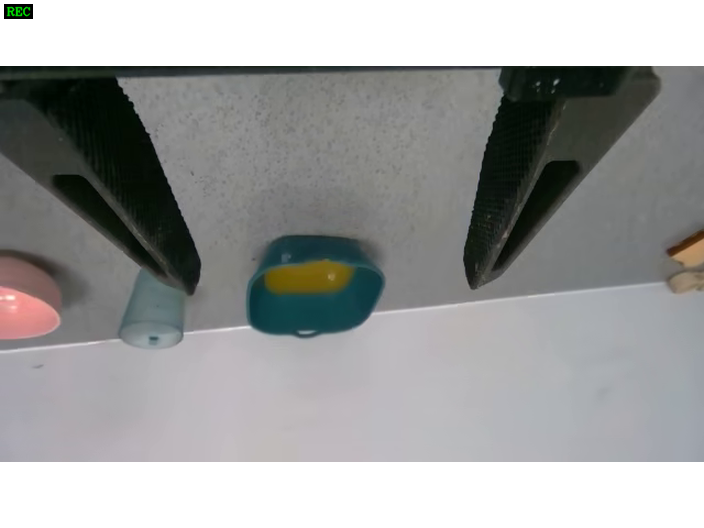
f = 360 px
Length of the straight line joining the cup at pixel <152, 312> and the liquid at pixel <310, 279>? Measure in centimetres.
From the cup at pixel <152, 312> to the liquid at pixel <310, 279> it is 25.9 cm.
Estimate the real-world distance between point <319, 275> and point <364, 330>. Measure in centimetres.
The actual distance between point <319, 275> and point <364, 330> is close to 20.5 cm.
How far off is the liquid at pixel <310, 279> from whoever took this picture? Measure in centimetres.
The estimated depth of the liquid at pixel <310, 279> from the camera is 65.4 cm.
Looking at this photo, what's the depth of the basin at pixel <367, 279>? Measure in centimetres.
The basin at pixel <367, 279> has a depth from the camera of 61.0 cm.
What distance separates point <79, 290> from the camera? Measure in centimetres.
Point <79, 290> is at a depth of 57.4 cm.
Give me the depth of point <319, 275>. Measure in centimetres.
The camera sees point <319, 275> at a depth of 64.7 cm.
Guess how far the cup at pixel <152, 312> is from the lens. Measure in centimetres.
The camera sees the cup at pixel <152, 312> at a depth of 49.9 cm.
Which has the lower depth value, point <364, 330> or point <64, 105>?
Depth-wise, of point <364, 330> and point <64, 105>, the nearer is point <64, 105>.
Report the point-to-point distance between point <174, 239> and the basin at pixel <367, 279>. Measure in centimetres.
The distance separating point <174, 239> and the basin at pixel <367, 279> is roughly 51.2 cm.
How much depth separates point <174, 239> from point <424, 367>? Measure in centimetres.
Point <424, 367> is more remote from the camera than point <174, 239> by 64.8 cm.
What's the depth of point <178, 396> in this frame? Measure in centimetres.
The camera is separated from point <178, 396> by 65.9 cm.
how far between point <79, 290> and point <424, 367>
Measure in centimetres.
A straight line from point <79, 290> to point <424, 367> would be 64.4 cm long.
